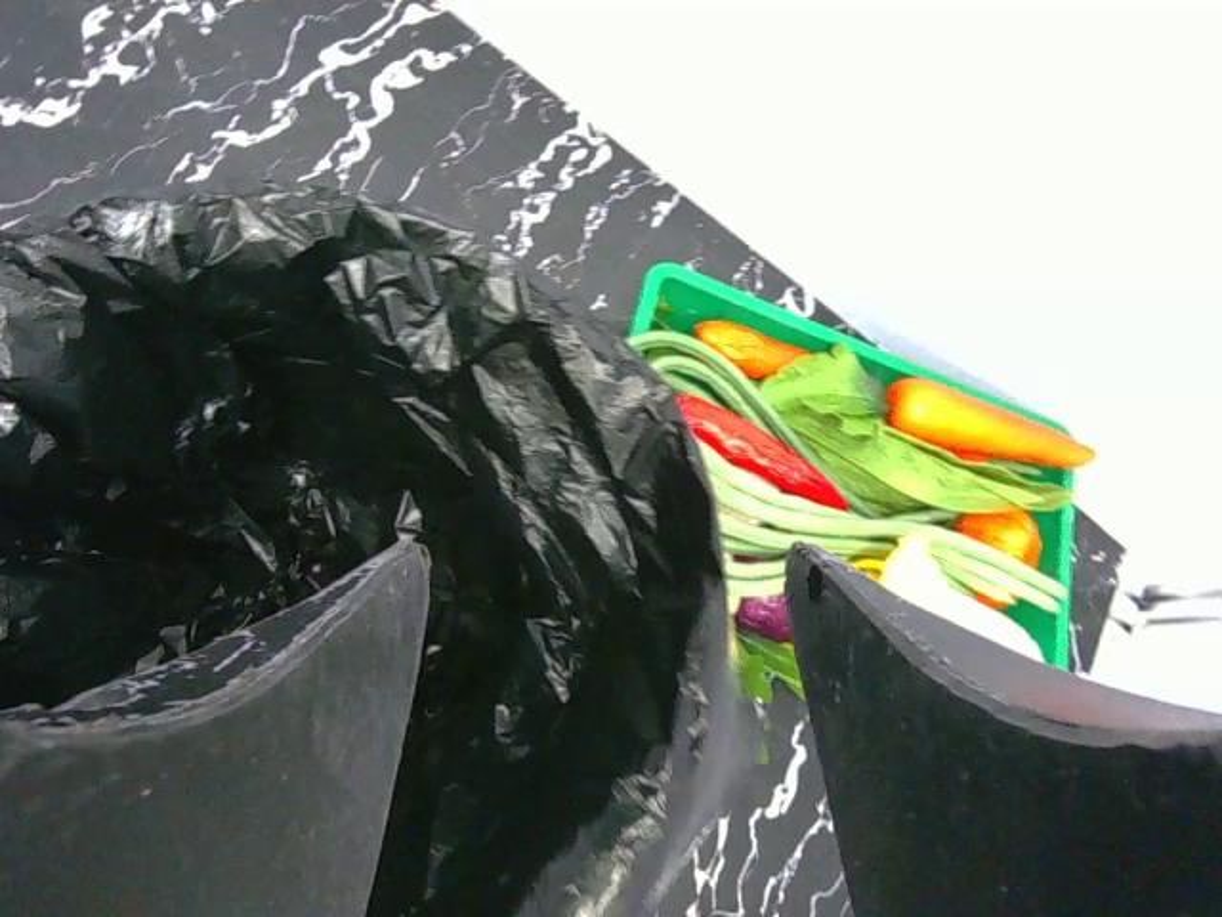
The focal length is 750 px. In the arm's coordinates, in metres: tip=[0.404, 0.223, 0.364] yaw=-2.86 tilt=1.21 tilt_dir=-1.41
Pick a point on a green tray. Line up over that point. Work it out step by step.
Green tray: pixel (694, 297)
Going straight down, the gripper lands at: (474, 654)
Offset right in the picture ≈ 0.146 m
Offset up in the picture ≈ 0.251 m
Picture right, in the arm's axes = (cos(yaw), sin(yaw)) = (cos(-2.86), sin(-2.86)) = (-0.961, -0.278)
Picture up, in the arm's axes = (-sin(yaw), cos(yaw)) = (0.278, -0.961)
Move = offset right * picture right + offset up * picture up = 0.146 * (-0.961, -0.278) + 0.251 * (0.278, -0.961) = (-0.071, -0.282) m
Goal = tip + move = (0.404, 0.223) + (-0.071, -0.282) = (0.333, -0.059) m
Distance to move = sqrt((-0.071)^2 + (-0.282)^2) = 0.291 m
Lined up already (within 0.02 m)? 0.291 >= 0.02, so no
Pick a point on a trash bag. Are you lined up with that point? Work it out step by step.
Trash bag: pixel (270, 386)
Going straight down, the gripper lands at: (474, 654)
Offset right in the picture ≈ -0.093 m
Offset up in the picture ≈ 0.095 m
Picture right, in the arm's axes = (cos(yaw), sin(yaw)) = (cos(-2.86), sin(-2.86)) = (-0.961, -0.278)
Picture up, in the arm's axes = (-sin(yaw), cos(yaw)) = (0.278, -0.961)
Move = offset right * picture right + offset up * picture up = -0.093 * (-0.961, -0.278) + 0.095 * (0.278, -0.961) = (0.116, -0.065) m
Goal = tip + move = (0.404, 0.223) + (0.116, -0.065) = (0.520, 0.158) m
Distance to move = sqrt(0.116^2 + (-0.065)^2) = 0.133 m
Lined up (within 0.02 m)? 0.133 >= 0.02, so no
